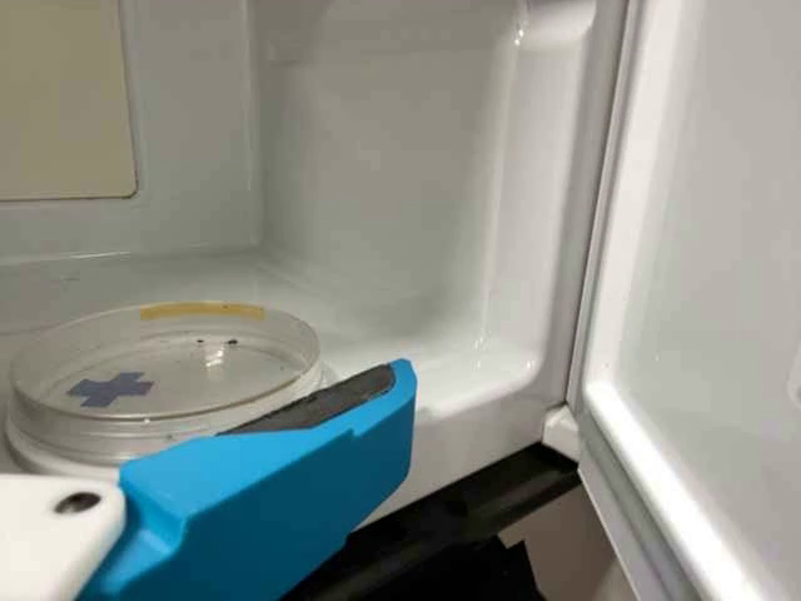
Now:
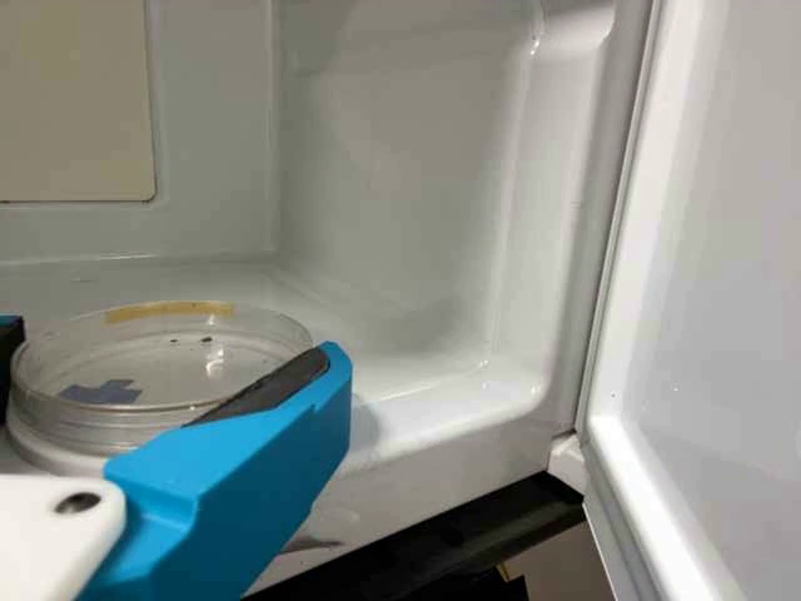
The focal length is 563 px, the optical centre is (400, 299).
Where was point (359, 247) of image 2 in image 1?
[347, 236]
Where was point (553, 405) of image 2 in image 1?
[547, 379]
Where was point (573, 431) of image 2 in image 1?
[565, 402]
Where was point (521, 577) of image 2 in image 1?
[521, 543]
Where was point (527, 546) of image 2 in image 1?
[526, 513]
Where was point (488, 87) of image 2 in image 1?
[474, 76]
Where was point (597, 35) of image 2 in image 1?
[581, 24]
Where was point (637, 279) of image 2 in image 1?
[625, 256]
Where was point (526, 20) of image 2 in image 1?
[510, 10]
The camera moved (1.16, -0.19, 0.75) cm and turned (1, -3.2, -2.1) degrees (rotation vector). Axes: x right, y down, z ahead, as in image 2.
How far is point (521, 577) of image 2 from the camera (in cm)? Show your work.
Same point in image 1: (521, 543)
Lens distortion: small
Without the rotation = (521, 543) rotated by (-1, 3.2, 2.1) degrees = (546, 563)
Shift in x = 546 − 521 = 25 px
Pixels from centre = 546 − 400 = 146 px
Depth = (focal length × move right − pixels from centre × move ahead) ÷ shift = (563 × 1.16 − 146 × 0.75) ÷ 25 = (653.08 − 109.5) ÷ 25 = 543.58 ÷ 25 = 21.7 cm
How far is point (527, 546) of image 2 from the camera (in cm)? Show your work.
Same point in image 1: (526, 513)
Lens distortion: small
Without the rotation = (526, 513) rotated by (-1, 3.2, 2.1) degrees = (552, 533)
Shift in x = 552 − 527 = 25 px
Pixels from centre = 552 − 400 = 152 px
Depth = (focal length × move right − pixels from centre × move ahead) ÷ shift = (563 × 1.16 − 152 × 0.75) ÷ 25 = (653.08 − 114) ÷ 25 = 539.08 ÷ 25 = 21.6 cm
